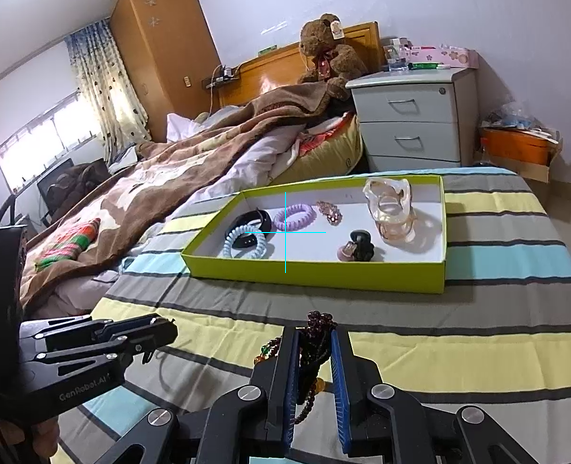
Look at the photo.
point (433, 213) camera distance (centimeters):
29.3
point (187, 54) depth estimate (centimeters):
194.9
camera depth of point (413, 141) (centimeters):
94.0
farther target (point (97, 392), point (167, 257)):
point (167, 257)
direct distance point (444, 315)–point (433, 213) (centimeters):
14.2
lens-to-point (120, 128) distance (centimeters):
239.8
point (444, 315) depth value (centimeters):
18.7
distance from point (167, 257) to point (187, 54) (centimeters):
221.4
